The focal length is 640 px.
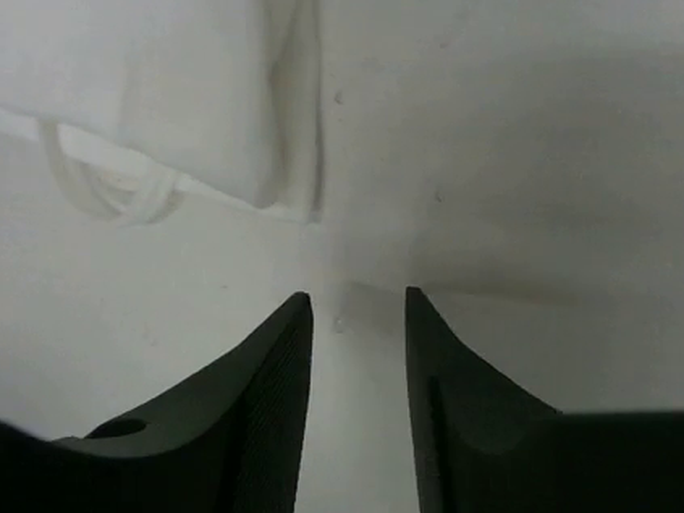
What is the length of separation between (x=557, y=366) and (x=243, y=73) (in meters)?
0.102

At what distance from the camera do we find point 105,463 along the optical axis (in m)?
0.045

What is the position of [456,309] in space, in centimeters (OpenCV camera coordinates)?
(2.7, 1.3, 15.1)

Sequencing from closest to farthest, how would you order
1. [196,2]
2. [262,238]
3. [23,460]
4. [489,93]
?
[23,460]
[489,93]
[196,2]
[262,238]

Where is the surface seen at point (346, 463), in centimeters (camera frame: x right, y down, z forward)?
(0.2, 6.1, 19.2)

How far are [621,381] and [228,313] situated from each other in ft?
0.379

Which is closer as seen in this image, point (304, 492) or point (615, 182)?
point (615, 182)

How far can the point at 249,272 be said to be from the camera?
188 mm

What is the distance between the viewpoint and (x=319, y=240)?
0.552 ft

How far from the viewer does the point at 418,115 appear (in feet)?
0.456

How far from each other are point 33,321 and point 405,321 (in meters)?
0.190

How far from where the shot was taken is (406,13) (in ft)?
0.433

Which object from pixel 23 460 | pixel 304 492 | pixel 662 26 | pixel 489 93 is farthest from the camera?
pixel 304 492

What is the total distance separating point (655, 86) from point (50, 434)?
0.291 metres

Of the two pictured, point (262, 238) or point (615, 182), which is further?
point (262, 238)

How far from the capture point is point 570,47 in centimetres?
11.6

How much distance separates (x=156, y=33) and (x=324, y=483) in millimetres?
141

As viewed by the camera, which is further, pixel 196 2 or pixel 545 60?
pixel 196 2

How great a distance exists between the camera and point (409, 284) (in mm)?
157

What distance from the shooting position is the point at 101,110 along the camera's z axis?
0.190m

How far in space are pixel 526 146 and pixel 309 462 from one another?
124mm

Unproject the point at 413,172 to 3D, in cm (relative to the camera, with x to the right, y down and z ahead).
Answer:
(1.6, -1.9, 14.5)

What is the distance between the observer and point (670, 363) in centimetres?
12.6
